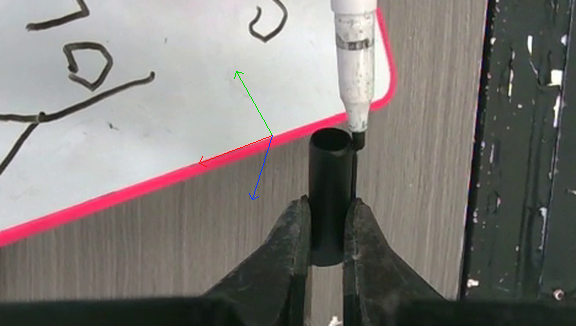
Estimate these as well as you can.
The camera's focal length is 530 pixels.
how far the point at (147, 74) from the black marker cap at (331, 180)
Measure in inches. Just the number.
6.3

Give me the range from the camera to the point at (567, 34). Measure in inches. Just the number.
15.5

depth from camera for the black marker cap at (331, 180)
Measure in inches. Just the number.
5.1

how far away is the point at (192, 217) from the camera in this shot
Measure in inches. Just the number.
17.1

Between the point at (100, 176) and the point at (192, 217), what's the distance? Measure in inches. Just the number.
7.6

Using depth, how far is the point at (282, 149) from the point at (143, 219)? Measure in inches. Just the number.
4.9

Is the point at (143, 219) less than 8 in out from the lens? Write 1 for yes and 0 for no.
0

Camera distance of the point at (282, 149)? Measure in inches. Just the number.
16.6

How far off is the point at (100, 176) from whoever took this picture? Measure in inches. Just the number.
9.6

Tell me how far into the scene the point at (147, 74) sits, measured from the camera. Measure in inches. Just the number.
10.3

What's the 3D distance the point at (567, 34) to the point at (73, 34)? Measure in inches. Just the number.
13.8

